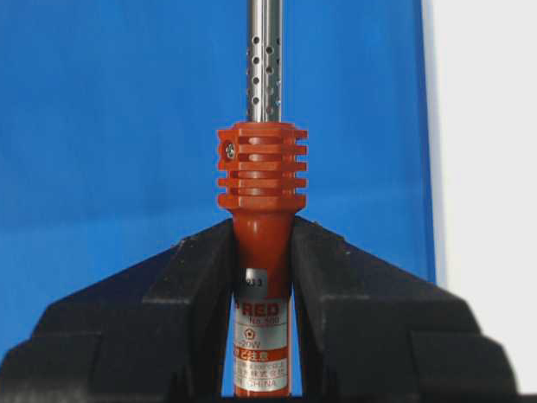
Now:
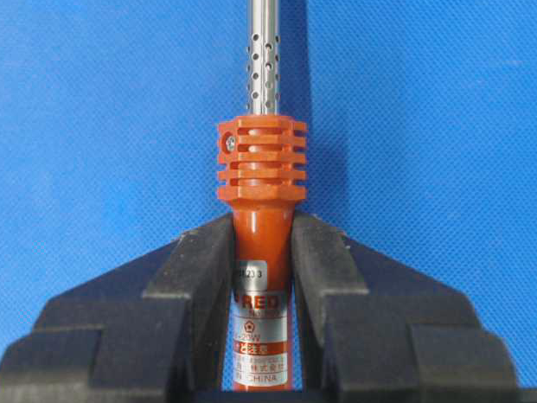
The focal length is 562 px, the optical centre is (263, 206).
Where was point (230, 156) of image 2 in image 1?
moved
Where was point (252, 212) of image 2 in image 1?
moved
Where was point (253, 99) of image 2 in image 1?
moved
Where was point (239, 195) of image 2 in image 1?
moved
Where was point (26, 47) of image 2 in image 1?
out of view
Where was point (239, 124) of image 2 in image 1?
moved
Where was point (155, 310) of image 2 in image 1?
on the gripper
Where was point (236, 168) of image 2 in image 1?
moved
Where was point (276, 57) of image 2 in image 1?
moved
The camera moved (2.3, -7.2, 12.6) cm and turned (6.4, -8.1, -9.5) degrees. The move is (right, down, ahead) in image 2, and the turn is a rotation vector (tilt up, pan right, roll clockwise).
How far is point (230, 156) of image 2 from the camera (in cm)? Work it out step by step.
Match in image 1: it moved, so can't triangulate
Estimated depth ≈ 14.9 cm
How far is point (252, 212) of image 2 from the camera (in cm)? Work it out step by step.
Match in image 1: it moved, so can't triangulate
Estimated depth ≈ 14.7 cm
